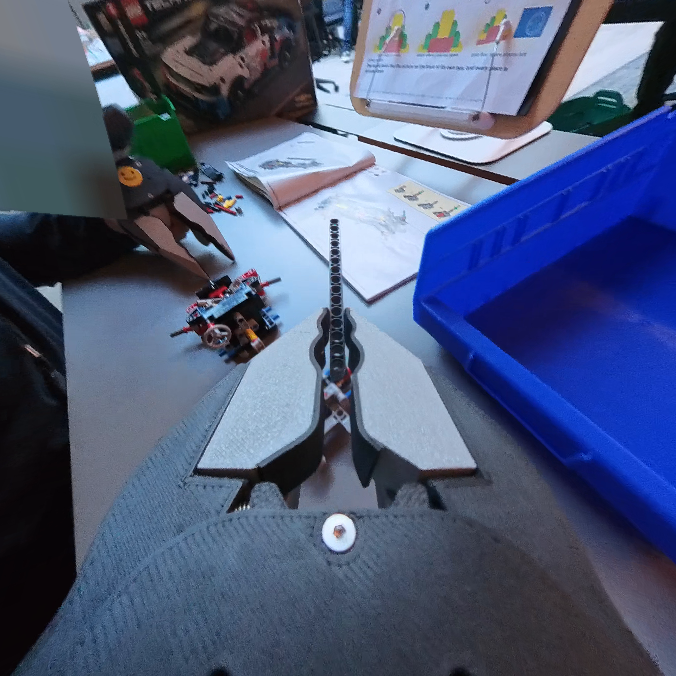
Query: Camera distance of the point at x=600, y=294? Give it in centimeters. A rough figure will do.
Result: 25 cm.
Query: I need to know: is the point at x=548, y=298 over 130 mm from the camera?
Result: Yes.
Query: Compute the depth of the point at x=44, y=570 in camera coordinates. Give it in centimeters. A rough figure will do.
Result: 25 cm.
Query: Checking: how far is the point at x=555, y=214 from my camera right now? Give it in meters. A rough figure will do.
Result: 0.24 m.
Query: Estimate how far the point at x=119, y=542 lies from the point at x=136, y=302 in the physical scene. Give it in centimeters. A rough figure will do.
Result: 41 cm.
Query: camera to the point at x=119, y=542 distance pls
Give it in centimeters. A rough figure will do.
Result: 5 cm.
